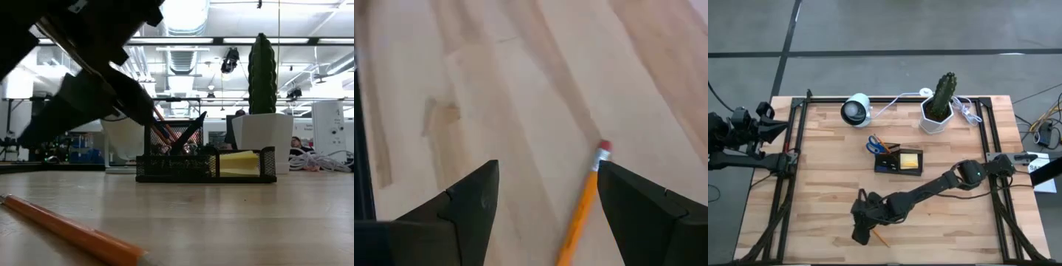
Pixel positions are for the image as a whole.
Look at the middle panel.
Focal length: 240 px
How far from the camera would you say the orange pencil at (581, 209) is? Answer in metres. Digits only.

0.143

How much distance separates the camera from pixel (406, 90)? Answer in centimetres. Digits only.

20.7

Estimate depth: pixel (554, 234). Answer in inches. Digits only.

5.8

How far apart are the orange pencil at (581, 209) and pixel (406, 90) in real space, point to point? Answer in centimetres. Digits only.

17.4

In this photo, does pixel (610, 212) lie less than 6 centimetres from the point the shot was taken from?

nope

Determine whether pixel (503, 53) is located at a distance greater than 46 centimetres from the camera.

nope

